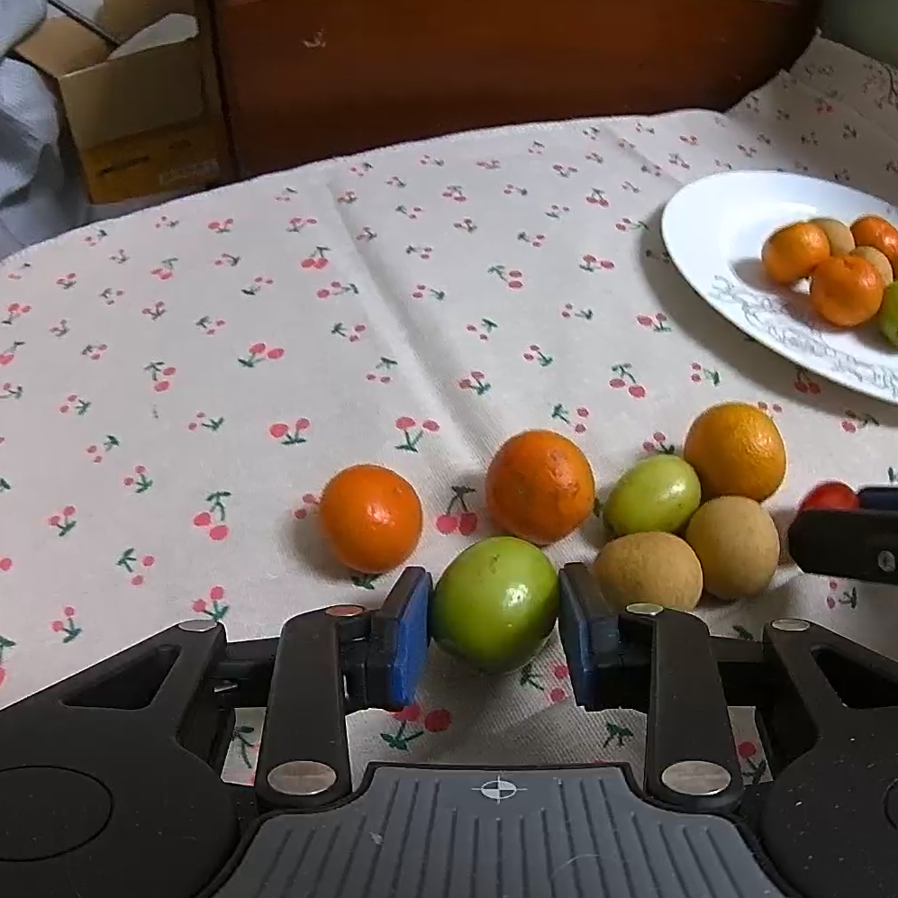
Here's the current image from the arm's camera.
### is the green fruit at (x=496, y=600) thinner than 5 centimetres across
Yep.

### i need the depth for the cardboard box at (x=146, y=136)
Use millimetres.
Approx. 474 millimetres.

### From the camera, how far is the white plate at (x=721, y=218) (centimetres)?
Approx. 32.8 centimetres.

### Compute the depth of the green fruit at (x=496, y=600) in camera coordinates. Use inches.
Approx. 5.3 inches.

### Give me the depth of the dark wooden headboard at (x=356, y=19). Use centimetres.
Approx. 36.0 centimetres.

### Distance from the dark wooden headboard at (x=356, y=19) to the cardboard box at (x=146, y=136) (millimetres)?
Approx. 238 millimetres.

